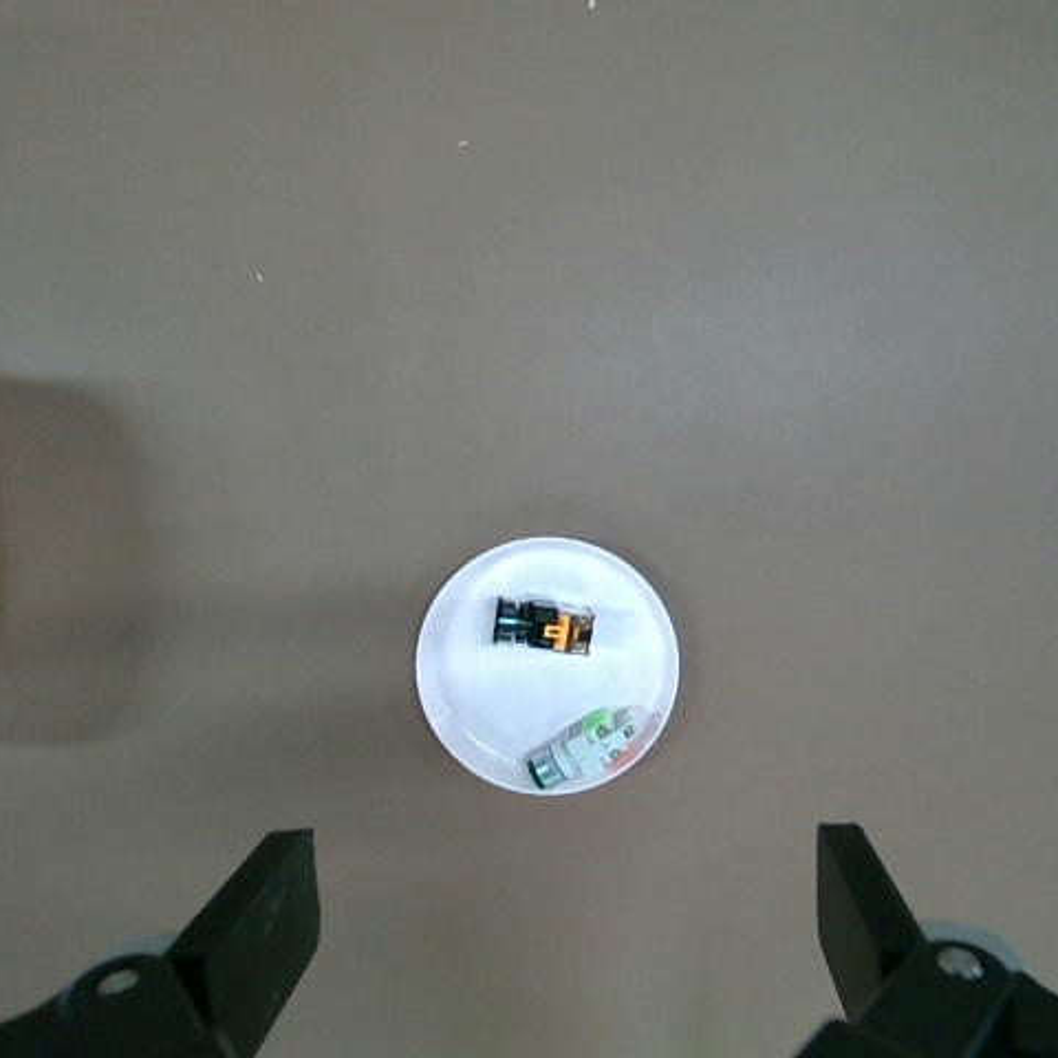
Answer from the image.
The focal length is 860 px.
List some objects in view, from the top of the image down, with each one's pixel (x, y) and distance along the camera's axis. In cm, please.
1. white round plate: [490, 706]; 61.6 cm
2. white green electrical connector: [594, 743]; 58.6 cm

